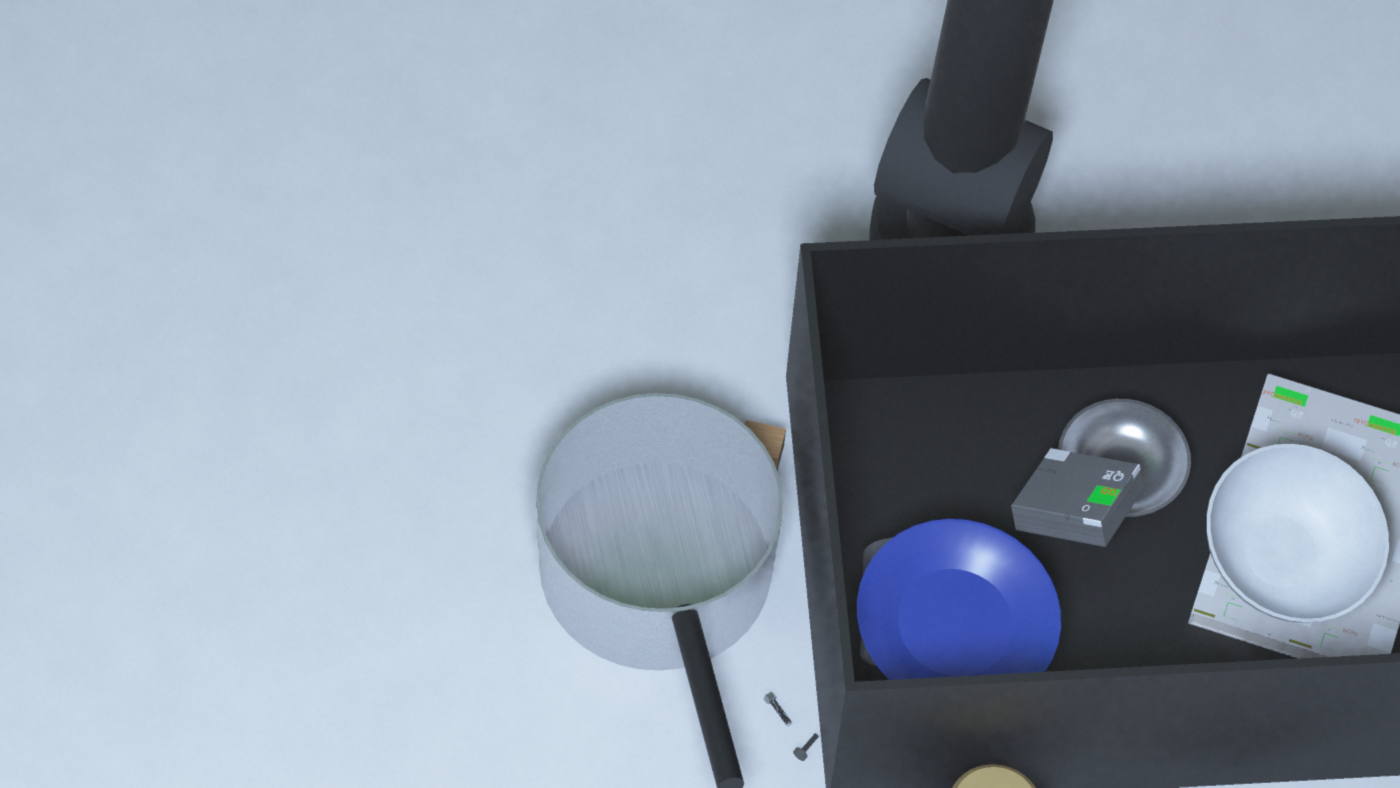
> Give the depth of the plate near (957,604) relative to the camera. I need it in feet. A rough figure will do.
The camera is 11 feet from the plate near (957,604).
> Give the depth of the bowl near (1297,533) relative to the camera. I need it in feet. A rough figure will do.
It's 12 feet away.
> Distance of the box near (1077,497) from the lens? I need it in feet. A rough figure will do.
It's roughly 12 feet from the lens.
